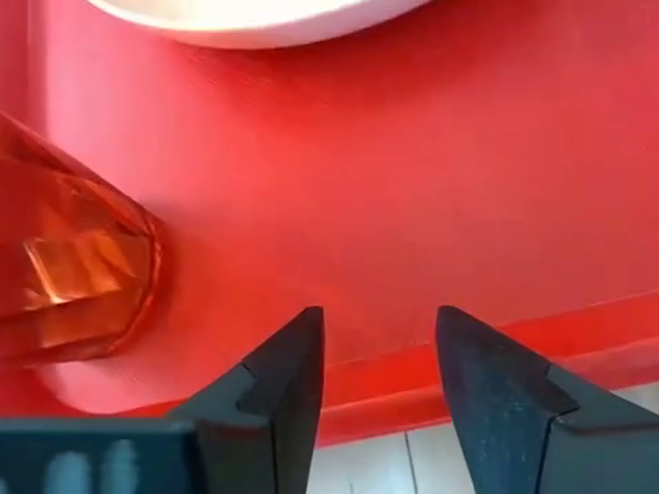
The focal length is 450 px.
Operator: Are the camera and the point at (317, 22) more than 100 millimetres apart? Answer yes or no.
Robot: Yes
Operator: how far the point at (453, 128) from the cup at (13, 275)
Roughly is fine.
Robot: 139 millimetres
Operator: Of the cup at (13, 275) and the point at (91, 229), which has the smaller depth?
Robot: The cup at (13, 275)
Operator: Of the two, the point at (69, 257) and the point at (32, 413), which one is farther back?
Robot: The point at (32, 413)
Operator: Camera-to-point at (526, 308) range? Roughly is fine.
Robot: 132 millimetres
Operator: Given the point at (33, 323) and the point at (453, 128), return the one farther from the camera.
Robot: The point at (453, 128)
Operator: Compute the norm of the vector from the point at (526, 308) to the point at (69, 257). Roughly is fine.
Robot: 138 millimetres
